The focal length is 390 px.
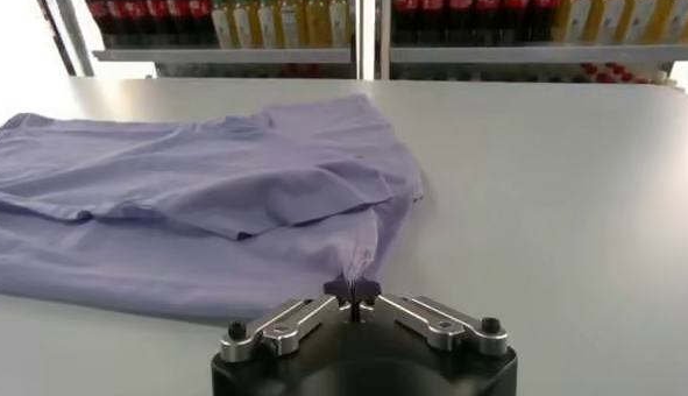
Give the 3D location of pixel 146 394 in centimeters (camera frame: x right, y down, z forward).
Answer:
(-11.3, 11.2, 21.6)

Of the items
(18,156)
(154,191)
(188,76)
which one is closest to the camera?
(154,191)

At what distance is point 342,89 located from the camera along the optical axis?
2.013 ft

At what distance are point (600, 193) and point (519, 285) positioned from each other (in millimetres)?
155

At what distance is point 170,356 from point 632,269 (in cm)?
32.2

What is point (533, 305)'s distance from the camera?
0.837 ft

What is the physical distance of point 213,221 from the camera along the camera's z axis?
0.311m

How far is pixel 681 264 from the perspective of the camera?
0.914ft

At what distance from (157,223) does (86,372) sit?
12.5 cm

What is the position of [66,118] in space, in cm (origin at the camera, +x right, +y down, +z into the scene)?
(-41.6, -11.9, 57.4)

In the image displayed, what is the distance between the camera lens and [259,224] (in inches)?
12.33

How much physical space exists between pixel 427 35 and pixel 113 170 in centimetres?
94.5

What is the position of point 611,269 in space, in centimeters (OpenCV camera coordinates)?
(19.4, 5.2, 27.7)

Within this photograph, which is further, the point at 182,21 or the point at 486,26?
the point at 182,21

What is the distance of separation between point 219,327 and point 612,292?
0.270 meters

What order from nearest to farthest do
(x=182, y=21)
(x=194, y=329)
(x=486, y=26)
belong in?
1. (x=194, y=329)
2. (x=486, y=26)
3. (x=182, y=21)

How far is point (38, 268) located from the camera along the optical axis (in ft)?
0.943

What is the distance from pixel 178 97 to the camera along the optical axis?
2.037ft

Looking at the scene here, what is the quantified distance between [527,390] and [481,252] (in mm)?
111

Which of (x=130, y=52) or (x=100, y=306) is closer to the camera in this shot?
(x=100, y=306)

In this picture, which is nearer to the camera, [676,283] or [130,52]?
[676,283]

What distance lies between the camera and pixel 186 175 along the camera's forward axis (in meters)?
0.398

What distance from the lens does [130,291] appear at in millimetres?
275
